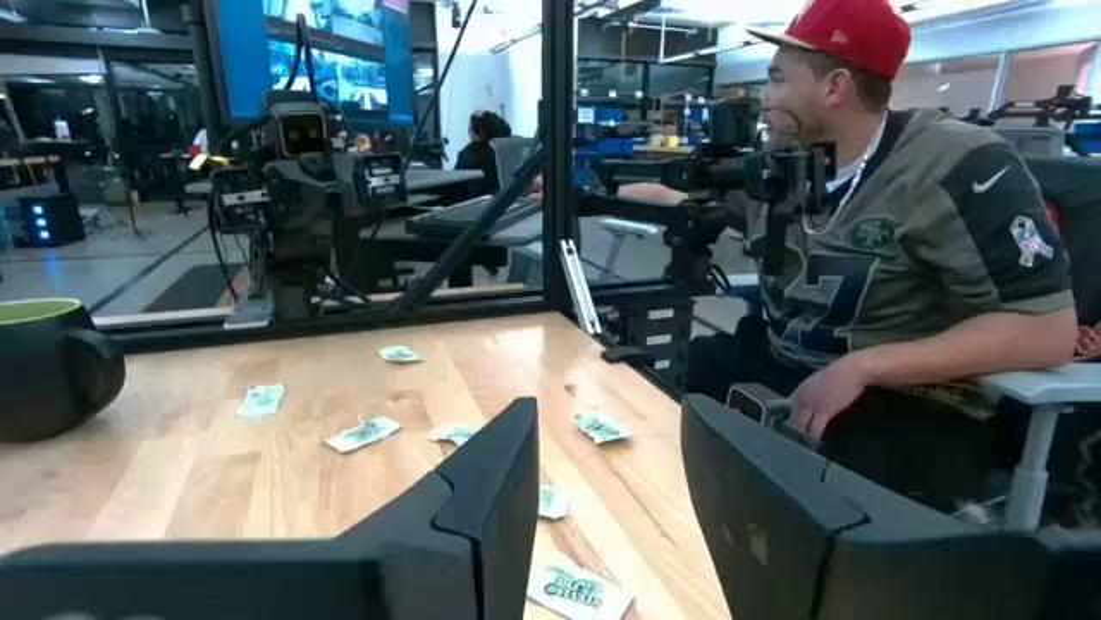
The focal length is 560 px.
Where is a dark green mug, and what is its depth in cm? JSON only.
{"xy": [62, 367], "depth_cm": 45.4}
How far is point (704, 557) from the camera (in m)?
0.346
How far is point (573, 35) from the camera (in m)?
0.744
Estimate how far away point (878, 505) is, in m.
0.063
